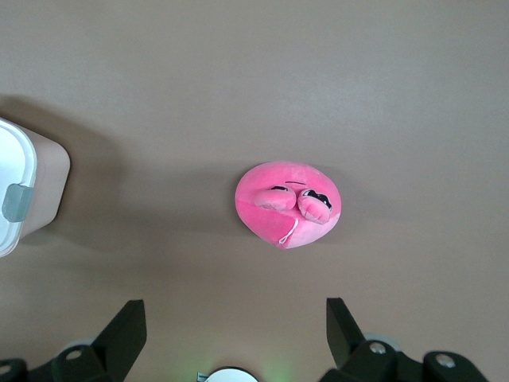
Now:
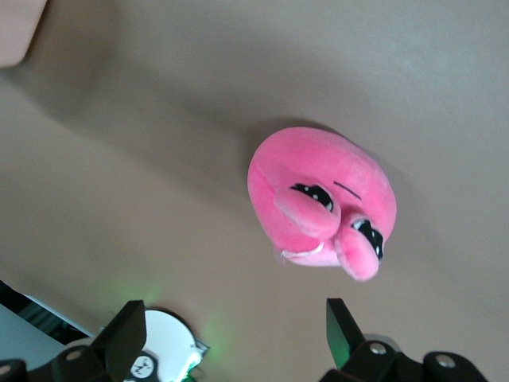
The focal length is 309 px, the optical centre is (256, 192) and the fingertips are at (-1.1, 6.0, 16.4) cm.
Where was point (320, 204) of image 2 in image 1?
[279, 190]
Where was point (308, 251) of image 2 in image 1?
[292, 228]
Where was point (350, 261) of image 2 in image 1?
[311, 213]
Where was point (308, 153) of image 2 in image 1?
[264, 174]
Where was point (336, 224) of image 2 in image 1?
[293, 196]
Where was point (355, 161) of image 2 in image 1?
[292, 167]
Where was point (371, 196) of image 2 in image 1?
[311, 180]
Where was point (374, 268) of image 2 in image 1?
[328, 211]
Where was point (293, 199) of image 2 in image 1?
[263, 194]
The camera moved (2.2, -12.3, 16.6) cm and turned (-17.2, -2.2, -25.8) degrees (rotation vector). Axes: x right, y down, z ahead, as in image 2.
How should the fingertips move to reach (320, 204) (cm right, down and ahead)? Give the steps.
In image 1: (279, 190)
Lens distortion: small
Without the rotation = (279, 190) rotated by (17.2, 2.2, 25.8) degrees = (312, 111)
Shift in y = 111 - 204 = -93 px
Pixels from centre = 111 - 192 = -81 px
Depth = (focal length · move down - pixels from centre · move ahead) / shift = (309 · (-12.3) - (-81) · 16.6) / (-93) = (-3800.7 - (-1344.6)) / (-93) = -2456.1 / (-93) = 26.4 cm
Right of the camera = (x - centre x) · depth / focal length = (320 - 256) · 26.4 / 309 = 5.5 cm
Down from the camera = (y - centre y) · depth / focal length = (204 - 192) · 26.4 / 309 = 1.0 cm
Offset = (right, down, depth) - fingertips = (5.5, 1.0, 26.4) - (-1.1, 6.0, 16.4) = (6.6, -5.0, 10.0) cm
If I closed now, would that point be between the fingertips? no
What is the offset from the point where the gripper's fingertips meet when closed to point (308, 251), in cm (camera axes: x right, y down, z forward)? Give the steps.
In image 1: (292, 228)
Lens distortion: small
Without the rotation = (292, 228) rotated by (17.2, 2.2, 25.8) degrees = (305, 153)
Shift in y = 153 - 251 = -98 px
Pixels from centre = 153 - 192 = -39 px
Depth = (focal length · move down - pixels from centre · move ahead) / shift = (309 · (-12.3) - (-39) · 16.6) / (-98) = (-3800.7 - (-647.4)) / (-98) = -3153.3 / (-98) = 32.2 cm
Right of the camera = (x - centre x) · depth / focal length = (308 - 256) · 32.2 / 309 = 5.4 cm
Down from the camera = (y - centre y) · depth / focal length = (251 - 192) · 32.2 / 309 = 6.1 cm
Offset = (right, down, depth) - fingertips = (5.4, 6.1, 32.2) - (-1.1, 6.0, 16.4) = (6.5, 0.1, 15.8) cm
If I closed now, would that point be between the fingertips? no
